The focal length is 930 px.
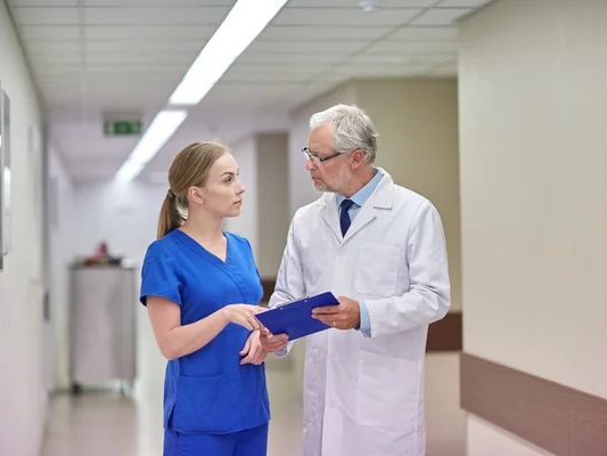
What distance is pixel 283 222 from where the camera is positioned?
503 inches

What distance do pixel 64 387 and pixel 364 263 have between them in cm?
801

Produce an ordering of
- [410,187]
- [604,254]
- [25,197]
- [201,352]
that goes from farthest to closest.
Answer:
[410,187] → [25,197] → [604,254] → [201,352]

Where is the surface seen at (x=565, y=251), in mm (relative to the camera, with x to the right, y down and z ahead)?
(1223, 109, 4354)

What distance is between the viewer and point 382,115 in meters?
7.78

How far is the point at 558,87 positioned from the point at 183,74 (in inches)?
143

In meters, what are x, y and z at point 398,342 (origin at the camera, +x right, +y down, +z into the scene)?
(0.29, 0.35, 2.87)

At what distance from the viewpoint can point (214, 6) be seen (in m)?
5.06

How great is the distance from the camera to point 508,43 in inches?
195

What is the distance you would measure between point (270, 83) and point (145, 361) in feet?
16.3

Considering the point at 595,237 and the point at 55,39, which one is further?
the point at 55,39

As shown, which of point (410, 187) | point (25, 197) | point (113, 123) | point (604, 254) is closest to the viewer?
point (604, 254)

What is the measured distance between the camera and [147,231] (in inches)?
995

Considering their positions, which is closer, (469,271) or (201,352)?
(201,352)

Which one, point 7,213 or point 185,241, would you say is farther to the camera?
point 7,213

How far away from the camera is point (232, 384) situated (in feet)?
9.04

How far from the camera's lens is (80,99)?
8.79 metres

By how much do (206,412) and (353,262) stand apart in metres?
0.64

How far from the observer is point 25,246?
6.04 meters

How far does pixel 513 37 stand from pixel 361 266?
8.15 ft

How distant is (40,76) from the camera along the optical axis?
24.2ft

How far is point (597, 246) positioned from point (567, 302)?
392mm

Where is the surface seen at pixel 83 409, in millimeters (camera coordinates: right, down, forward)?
(-2034, 1681, 8606)
